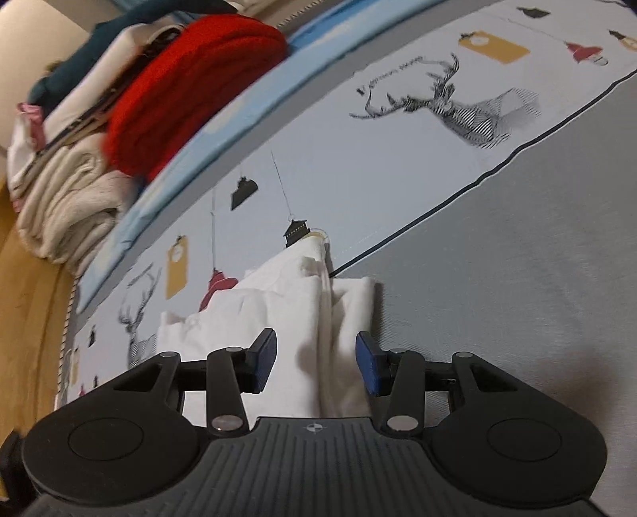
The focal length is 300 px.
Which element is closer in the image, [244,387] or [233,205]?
[244,387]

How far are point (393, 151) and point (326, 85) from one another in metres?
0.26

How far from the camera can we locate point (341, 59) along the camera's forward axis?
1.562 ft

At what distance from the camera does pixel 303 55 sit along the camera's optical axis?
0.54 metres

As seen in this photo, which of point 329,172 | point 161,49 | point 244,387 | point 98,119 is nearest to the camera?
point 244,387

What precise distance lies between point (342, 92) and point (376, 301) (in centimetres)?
35.9

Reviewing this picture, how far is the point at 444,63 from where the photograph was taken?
1.044 ft

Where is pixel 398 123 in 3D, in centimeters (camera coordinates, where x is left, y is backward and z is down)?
(-9.8, -31.8, -17.3)

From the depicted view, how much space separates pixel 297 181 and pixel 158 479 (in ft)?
1.22

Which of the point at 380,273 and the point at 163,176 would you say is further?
the point at 163,176

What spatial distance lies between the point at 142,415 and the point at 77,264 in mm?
1246

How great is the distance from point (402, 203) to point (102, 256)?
92.9cm

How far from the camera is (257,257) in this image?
1.179ft

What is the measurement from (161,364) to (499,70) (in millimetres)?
433

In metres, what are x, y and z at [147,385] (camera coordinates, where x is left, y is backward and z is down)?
(0.051, -0.075, 0.036)

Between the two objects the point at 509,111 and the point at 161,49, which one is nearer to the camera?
the point at 509,111

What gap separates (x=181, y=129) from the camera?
27.06 inches

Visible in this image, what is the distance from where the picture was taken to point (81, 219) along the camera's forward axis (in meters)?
0.75

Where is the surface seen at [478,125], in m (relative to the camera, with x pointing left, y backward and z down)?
(-0.169, -0.252, -0.150)

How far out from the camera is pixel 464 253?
21.6 centimetres

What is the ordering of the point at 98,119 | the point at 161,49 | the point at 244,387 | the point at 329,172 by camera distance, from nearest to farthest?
the point at 244,387, the point at 329,172, the point at 161,49, the point at 98,119

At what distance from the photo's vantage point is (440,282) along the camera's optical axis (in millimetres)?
219

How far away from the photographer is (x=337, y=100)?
417 mm
